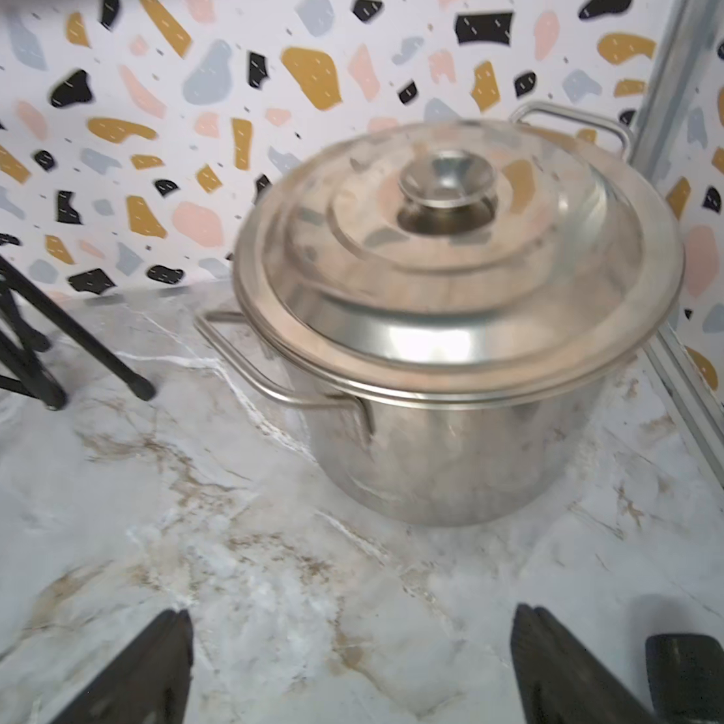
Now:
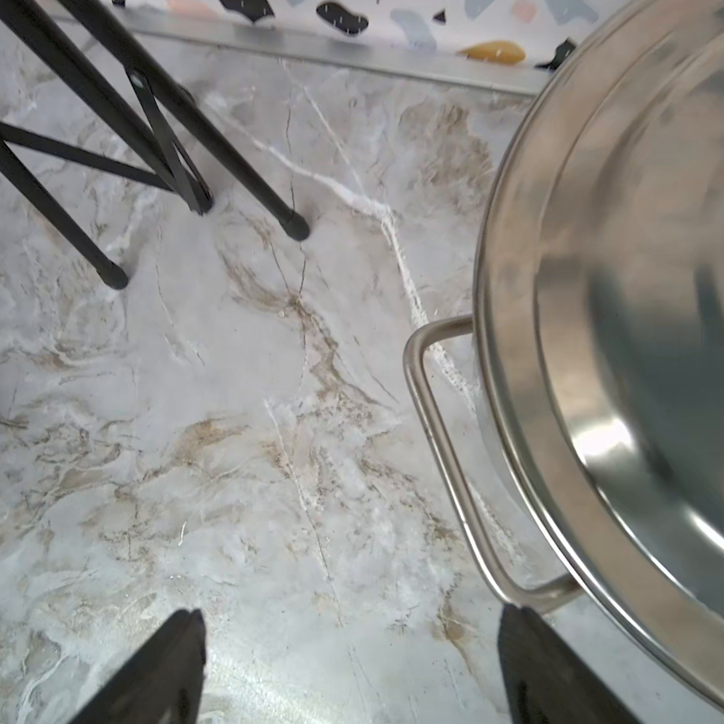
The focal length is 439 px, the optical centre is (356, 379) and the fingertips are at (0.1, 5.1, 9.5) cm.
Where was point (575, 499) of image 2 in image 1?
[314, 345]
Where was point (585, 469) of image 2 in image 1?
[313, 330]
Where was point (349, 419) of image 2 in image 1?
[212, 511]
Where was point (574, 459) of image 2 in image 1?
[305, 328]
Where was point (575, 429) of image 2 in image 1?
[298, 312]
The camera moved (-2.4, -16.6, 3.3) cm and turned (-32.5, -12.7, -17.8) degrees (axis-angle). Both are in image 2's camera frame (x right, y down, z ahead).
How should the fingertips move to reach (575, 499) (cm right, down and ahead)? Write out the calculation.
Same point in image 1: (314, 345)
Lens distortion: small
With the camera's turn undone = (314, 345) rotated by (32.5, 12.7, 17.8) degrees = (477, 53)
Disparity in y = 53 - 499 = -446 px
Pixels from centre = 53 - 379 = -326 px
Depth = (focal length · move down - pixels from centre · move ahead) / disparity = (439 · (-16.6) - (-326) · 3.3) / (-446) = (-7287.4 - (-1075.8)) / (-446) = -6211.6 / (-446) = 13.9 cm
Right of the camera ≈ 7.0 cm
Down from the camera ≈ 3.5 cm
Offset = (right, down, depth) - fingertips = (7.0, 3.5, 13.9) - (0.1, 5.1, 9.5) = (6.9, -1.6, 4.4) cm
Between the fingers? no
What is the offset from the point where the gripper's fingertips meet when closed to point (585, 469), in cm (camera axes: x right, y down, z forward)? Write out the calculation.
Same point in image 1: (313, 330)
Lens distortion: small
With the camera's turn undone = (313, 330) rotated by (32.5, 12.7, 17.8) degrees = (483, 29)
Disparity in y = 29 - 469 = -440 px
Pixels from centre = 29 - 379 = -350 px
Depth = (focal length · move down - pixels from centre · move ahead) / disparity = (439 · (-16.6) - (-350) · 3.3) / (-440) = (-7287.4 - (-1155)) / (-440) = -6132.4 / (-440) = 13.9 cm
Right of the camera ≈ 7.3 cm
Down from the camera ≈ 2.7 cm
Offset = (right, down, depth) - fingertips = (7.3, 2.7, 13.9) - (0.1, 5.1, 9.5) = (7.2, -2.4, 4.4) cm
Between the fingers? no
